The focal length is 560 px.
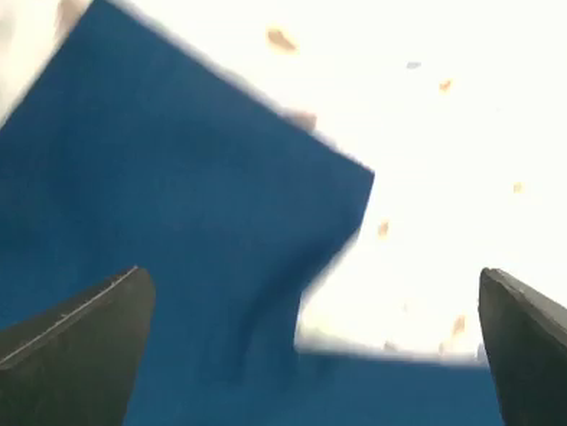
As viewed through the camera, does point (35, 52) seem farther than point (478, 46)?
No

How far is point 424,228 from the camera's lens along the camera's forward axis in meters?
0.29

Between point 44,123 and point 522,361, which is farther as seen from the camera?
point 44,123

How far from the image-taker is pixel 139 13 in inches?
10.40

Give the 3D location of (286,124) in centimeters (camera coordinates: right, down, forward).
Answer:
(0.2, -4.4, 27.8)

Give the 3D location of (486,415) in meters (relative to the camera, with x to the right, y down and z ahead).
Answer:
(0.113, 0.112, 0.305)

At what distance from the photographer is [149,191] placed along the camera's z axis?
0.889ft

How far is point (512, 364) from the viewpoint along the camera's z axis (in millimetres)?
116

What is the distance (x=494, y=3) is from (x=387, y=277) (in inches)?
6.18

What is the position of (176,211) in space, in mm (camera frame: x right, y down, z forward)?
(-50, -1, 274)

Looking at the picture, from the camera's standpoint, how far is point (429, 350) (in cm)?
29.9

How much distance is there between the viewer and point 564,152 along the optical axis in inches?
11.76

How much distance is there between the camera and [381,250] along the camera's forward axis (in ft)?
0.95

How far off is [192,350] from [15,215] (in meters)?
0.10

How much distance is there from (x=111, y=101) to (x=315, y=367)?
0.16m

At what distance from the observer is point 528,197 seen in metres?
0.30

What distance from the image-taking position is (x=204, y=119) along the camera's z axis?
0.888 feet

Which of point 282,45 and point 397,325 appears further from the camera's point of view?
point 397,325

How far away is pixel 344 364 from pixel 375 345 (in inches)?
0.75

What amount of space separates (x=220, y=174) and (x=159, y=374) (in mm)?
100

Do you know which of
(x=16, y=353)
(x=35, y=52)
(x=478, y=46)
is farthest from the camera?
(x=478, y=46)

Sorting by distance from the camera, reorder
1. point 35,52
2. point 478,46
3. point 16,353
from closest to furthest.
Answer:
point 16,353 < point 35,52 < point 478,46

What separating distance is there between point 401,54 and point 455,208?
0.09 metres
